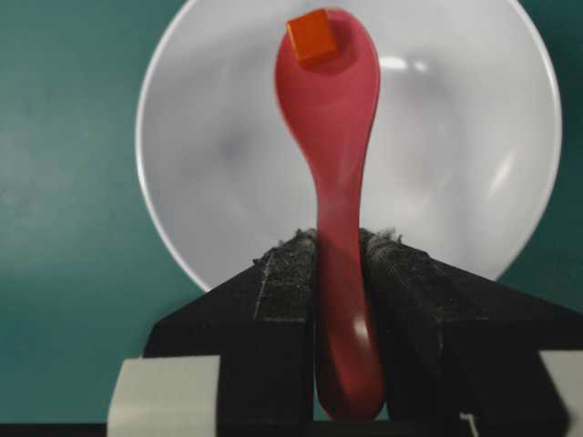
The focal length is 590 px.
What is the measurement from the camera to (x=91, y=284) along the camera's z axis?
0.292 meters

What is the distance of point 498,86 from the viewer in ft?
0.721

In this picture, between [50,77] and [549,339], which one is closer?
[549,339]

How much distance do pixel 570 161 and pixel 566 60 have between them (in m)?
0.045

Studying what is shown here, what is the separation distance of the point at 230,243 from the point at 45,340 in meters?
0.122

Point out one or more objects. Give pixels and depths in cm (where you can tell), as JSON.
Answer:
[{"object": "bowl", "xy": [201, 155], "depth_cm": 24.5}, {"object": "red block", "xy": [310, 37]}, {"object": "spoon", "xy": [332, 137]}]

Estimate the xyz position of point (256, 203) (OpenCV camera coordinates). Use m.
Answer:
(-0.014, -0.010, 0.260)

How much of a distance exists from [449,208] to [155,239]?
0.140 meters

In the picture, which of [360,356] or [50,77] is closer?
[360,356]

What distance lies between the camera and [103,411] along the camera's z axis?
28.7 centimetres

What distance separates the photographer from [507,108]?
218 mm

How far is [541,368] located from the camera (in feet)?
0.250

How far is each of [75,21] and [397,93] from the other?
17.0cm

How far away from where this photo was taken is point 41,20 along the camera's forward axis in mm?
307

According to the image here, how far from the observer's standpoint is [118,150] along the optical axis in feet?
0.968

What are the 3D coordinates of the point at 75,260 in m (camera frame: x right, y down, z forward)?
(-0.106, 0.017, 0.295)

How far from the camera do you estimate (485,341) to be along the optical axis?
83 millimetres

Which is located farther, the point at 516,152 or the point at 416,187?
the point at 416,187
